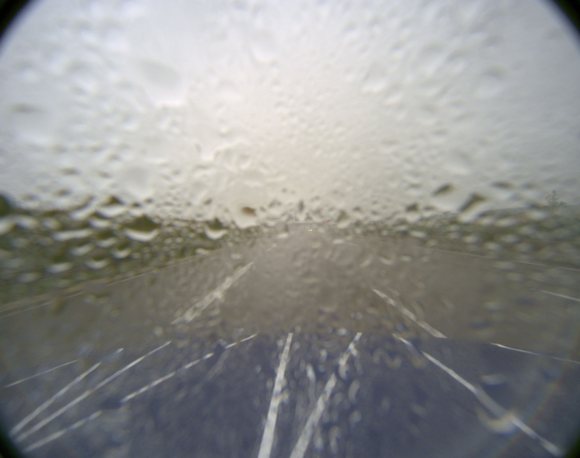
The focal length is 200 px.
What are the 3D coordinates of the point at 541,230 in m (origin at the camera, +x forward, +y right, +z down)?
(8.72, 10.73, -0.05)

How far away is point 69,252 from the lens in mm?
10255

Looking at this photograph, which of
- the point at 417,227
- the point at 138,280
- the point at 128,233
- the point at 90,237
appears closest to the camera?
the point at 138,280

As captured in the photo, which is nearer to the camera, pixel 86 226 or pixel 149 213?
pixel 86 226

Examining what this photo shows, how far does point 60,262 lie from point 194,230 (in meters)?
15.5

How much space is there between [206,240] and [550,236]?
26.1 m

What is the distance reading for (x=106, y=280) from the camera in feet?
25.0

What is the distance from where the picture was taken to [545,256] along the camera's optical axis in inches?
329

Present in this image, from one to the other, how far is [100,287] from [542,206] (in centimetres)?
4723

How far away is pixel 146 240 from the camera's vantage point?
1563 cm

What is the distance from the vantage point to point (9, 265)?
805cm

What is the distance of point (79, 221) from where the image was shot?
12.7 metres

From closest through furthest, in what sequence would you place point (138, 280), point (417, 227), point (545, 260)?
point (138, 280) < point (545, 260) < point (417, 227)

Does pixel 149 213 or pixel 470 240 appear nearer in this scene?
pixel 470 240

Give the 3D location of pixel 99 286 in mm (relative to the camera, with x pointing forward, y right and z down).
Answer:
(6747, -6361, 1814)

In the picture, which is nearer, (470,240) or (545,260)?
(545,260)

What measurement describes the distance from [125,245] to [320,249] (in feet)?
44.1

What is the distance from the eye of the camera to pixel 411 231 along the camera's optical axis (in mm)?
18796

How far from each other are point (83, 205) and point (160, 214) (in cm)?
743

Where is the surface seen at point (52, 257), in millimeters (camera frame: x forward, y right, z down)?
(9385, -11013, 1200)

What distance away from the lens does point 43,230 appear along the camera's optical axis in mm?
9916

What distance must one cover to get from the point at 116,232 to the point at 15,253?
5.65m

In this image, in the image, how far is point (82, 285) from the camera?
702 cm
